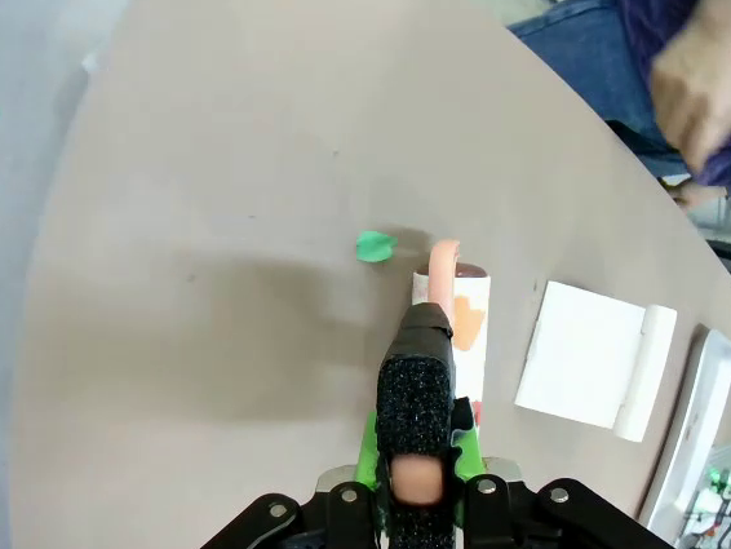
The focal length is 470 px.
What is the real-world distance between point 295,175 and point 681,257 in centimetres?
53.7

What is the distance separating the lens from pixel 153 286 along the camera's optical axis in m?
0.198

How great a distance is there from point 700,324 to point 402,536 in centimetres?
72.4

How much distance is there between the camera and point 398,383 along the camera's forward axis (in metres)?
0.115

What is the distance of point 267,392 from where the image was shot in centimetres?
23.5

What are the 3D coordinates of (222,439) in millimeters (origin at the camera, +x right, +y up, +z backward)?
(-74, -84, -223)

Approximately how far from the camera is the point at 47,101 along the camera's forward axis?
803 millimetres

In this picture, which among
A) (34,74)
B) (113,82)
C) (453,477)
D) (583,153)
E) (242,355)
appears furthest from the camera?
(34,74)

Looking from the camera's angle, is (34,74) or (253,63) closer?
(253,63)

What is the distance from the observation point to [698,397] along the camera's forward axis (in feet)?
2.167

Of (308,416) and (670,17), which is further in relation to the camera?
(670,17)

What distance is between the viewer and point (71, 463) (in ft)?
0.592

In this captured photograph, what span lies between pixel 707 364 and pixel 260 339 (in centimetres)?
79.5

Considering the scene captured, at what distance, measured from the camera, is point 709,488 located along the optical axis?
60.67 inches

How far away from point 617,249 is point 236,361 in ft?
1.214

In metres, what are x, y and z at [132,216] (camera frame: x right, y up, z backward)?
(-0.103, 0.026, -0.190)

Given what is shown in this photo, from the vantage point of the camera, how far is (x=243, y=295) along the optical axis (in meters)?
0.223

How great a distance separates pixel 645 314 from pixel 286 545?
33.7 cm

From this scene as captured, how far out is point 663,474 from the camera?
562 mm

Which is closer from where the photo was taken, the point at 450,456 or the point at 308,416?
the point at 450,456

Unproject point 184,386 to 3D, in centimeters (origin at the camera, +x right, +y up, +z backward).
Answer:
(-8.8, -5.4, -21.0)

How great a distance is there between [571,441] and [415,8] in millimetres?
400

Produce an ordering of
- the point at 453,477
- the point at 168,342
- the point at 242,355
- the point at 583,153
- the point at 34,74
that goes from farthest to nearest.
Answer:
the point at 34,74
the point at 583,153
the point at 242,355
the point at 168,342
the point at 453,477
